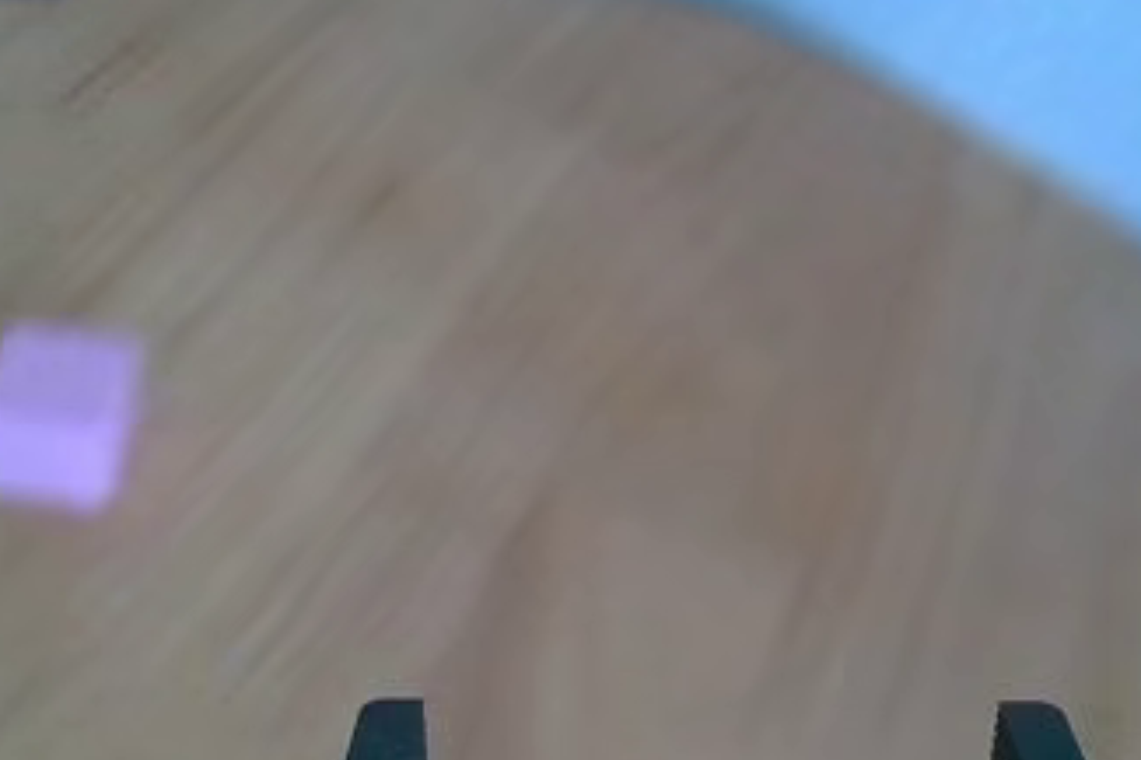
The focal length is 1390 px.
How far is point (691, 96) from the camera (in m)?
0.512
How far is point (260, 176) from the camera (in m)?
0.432
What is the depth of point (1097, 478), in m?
0.429
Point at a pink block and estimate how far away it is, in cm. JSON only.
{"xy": [54, 401], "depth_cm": 32.3}
